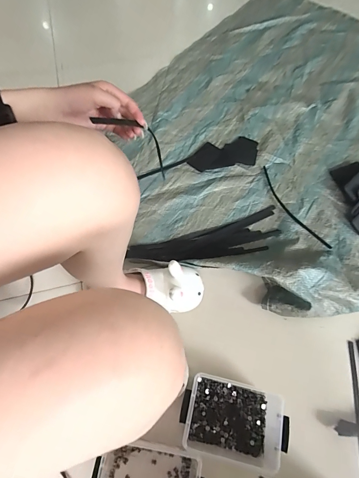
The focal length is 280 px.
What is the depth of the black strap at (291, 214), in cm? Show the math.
Endpoints: (262, 169), (329, 249)
Actual span ≈ 29.2 cm
Span in pixels = √((329 − 262)² + (249 − 169)²) = 104 px
Depth = focal length × actual span / span in pixels = 280 × 29.2 / 104 = 78.6 cm
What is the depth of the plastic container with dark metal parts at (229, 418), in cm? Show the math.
Endpoints: (187, 410), (288, 441)
Actual span ≈ 20.3 cm
Span in pixels = √((288 − 187)² + (441 − 410)²) = 106 px
Depth = focal length × actual span / span in pixels = 280 × 20.3 / 106 = 53.6 cm
